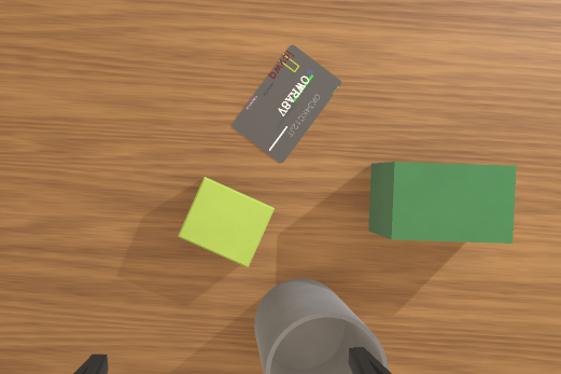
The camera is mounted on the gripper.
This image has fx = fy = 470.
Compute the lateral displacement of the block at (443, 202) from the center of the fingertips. right by 16.0cm
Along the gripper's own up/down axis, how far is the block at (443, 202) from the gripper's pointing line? up by 1.6cm
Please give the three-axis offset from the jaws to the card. right by 5.2cm, then up by 8.4cm, then forward by 24.0cm
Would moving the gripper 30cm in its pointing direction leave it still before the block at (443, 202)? no
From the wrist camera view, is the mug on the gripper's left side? no
